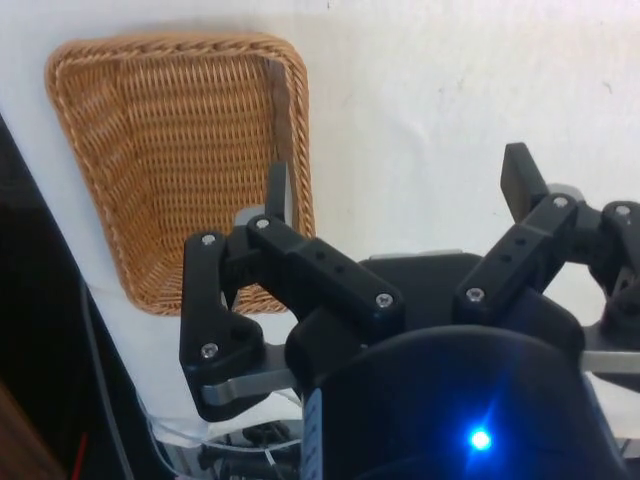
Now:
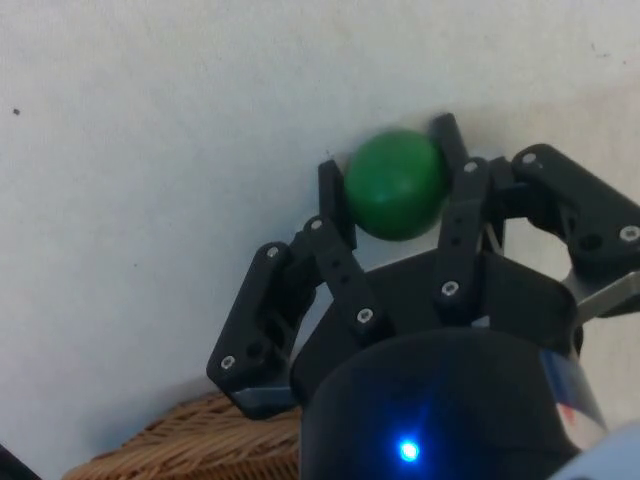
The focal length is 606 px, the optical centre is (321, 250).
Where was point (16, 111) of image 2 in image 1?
out of view
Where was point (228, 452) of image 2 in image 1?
[193, 46]
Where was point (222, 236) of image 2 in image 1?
out of view
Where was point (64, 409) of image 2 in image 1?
[41, 21]
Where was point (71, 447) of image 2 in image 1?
[31, 60]
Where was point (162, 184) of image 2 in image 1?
out of view
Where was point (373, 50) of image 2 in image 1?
out of view
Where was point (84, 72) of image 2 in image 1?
out of view
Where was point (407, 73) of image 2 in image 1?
out of view
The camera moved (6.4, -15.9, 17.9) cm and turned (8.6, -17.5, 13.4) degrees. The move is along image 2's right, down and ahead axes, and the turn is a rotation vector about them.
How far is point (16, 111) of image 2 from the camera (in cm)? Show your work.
Match in image 1: out of view, so can't triangulate
Depth by eye ≈ 25.5 cm
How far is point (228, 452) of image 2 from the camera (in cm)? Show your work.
Match in image 1: (193, 46)
Lens distortion: small
Corrected for the turn = (193, 46) rotated by (-8.6, 17.5, -13.4) degrees = (349, 159)
Parallax in y = 159 − 452 = -293 px
Pixels from centre = 159 − 250 = -91 px
Depth = (focal length × move down − pixels from centre × move ahead) / parallax = (606 × (-15.9) − (-91) × 17.9) / (-293) = (-9635.4 − (-1628.9)) / (-293) = -8006.5 / (-293) = 27.3 cm
